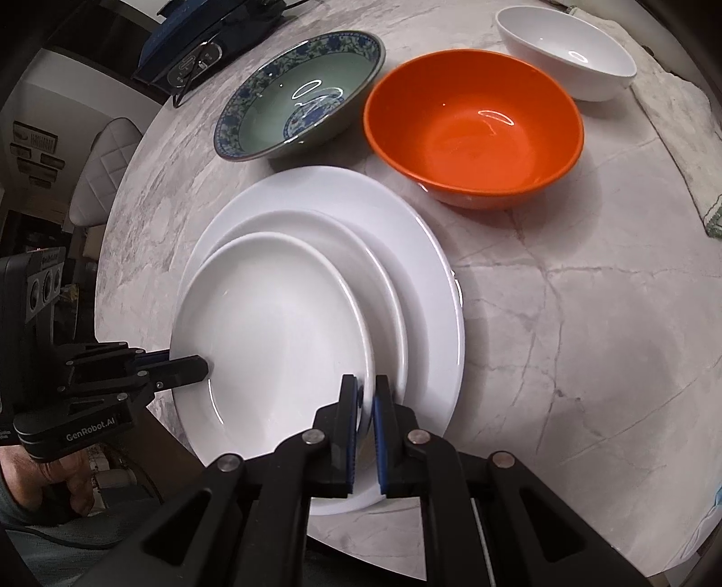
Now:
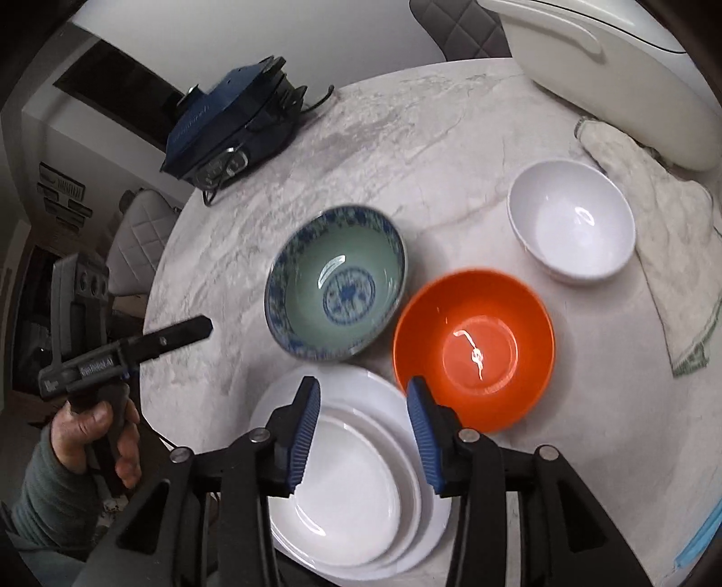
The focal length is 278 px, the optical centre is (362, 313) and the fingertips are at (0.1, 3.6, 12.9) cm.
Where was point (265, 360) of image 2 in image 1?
[211, 210]
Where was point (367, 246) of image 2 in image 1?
[339, 71]
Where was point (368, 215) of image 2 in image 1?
[343, 38]
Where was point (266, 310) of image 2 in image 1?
[216, 136]
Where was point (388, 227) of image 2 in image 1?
[364, 40]
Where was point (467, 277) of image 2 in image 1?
[455, 58]
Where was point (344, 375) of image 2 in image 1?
[301, 177]
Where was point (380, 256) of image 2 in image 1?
[353, 74]
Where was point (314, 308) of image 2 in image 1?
[272, 134]
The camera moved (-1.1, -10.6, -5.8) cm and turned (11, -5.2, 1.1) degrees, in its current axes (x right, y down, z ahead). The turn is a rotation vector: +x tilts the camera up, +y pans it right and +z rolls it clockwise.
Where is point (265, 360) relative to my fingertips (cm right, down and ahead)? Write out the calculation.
Same point in image 1: (211, 210)
Lens distortion: too large to triangulate
Estimated depth ≈ 31.9 cm
Right of the camera ≈ -11.8 cm
Down from the camera ≈ 5.7 cm
Offset = (right, down, depth) - fingertips = (-11.8, 5.7, 31.9) - (0.1, 3.6, 12.9) = (-11.9, 2.1, 19.0) cm
Would the fingertips close on that exact spot? no
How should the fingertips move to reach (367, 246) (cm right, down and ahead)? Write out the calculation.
Same point in image 1: (339, 71)
Lens distortion: too large to triangulate
Estimated depth ≈ 26.6 cm
Right of the camera = (x - centre x) · depth / focal length = (367 - 362) · 26.6 / 278 = 0.5 cm
Down from the camera = (y - centre y) · depth / focal length = (246 - 313) · 26.6 / 278 = -6.4 cm
Offset = (right, down, depth) - fingertips = (0.5, -6.4, 26.6) - (0.1, 3.6, 12.9) = (0.4, -10.0, 13.7) cm
Would the fingertips close on that exact spot? no
